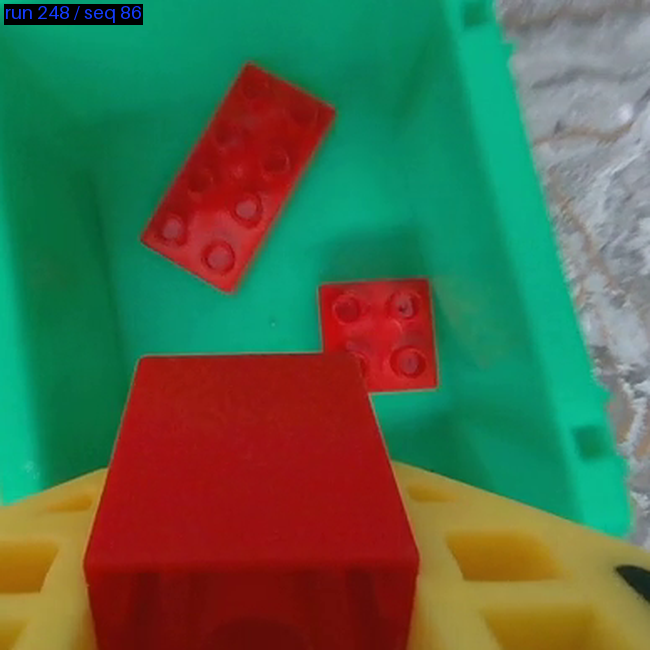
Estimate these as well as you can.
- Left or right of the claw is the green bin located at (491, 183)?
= right
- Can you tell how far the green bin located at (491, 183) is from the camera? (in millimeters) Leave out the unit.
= 132
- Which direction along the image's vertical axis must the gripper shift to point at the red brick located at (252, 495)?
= up
